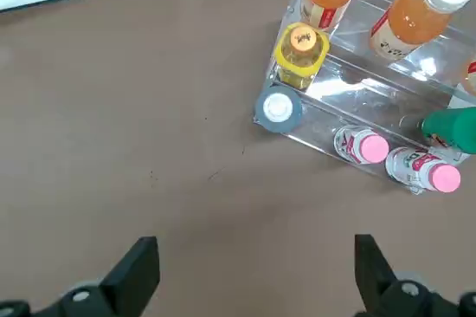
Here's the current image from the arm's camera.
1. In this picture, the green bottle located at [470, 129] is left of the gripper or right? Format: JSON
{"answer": "right"}
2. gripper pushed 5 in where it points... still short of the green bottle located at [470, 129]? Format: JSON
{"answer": true}
